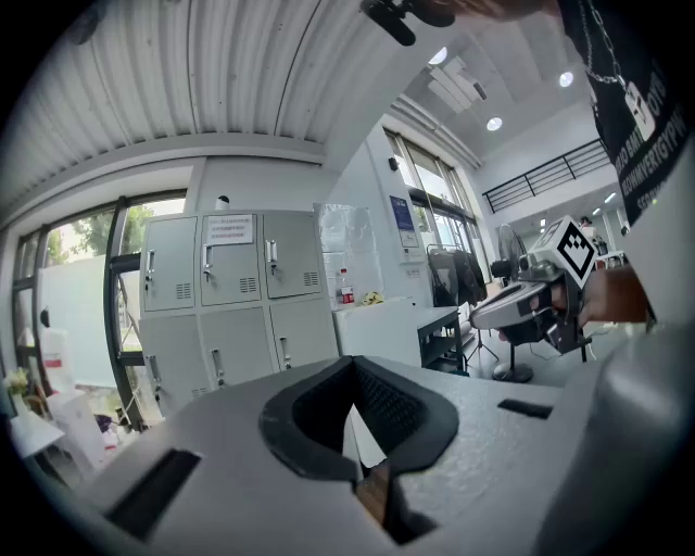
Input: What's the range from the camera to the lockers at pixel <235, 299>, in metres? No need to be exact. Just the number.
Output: 0.6
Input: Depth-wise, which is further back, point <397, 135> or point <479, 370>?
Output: point <397, 135>
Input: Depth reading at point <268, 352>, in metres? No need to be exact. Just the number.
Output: 0.6
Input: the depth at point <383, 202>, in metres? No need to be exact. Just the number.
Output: 1.8
